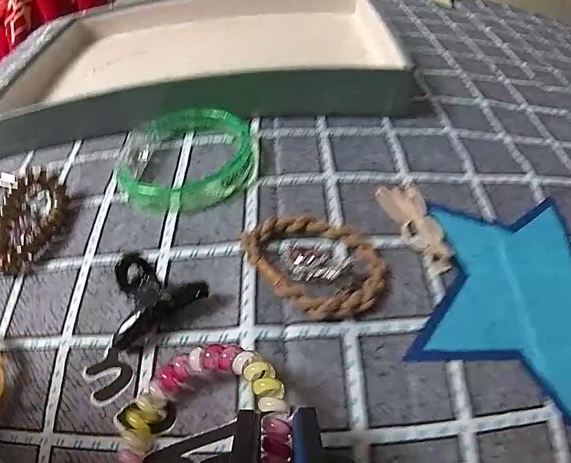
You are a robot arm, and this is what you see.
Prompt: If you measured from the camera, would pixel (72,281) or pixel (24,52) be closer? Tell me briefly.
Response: Looking at pixel (72,281) and pixel (24,52), what sits nearer the lens is pixel (72,281).

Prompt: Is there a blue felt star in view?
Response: yes

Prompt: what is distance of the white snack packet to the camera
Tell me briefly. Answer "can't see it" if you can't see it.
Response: can't see it

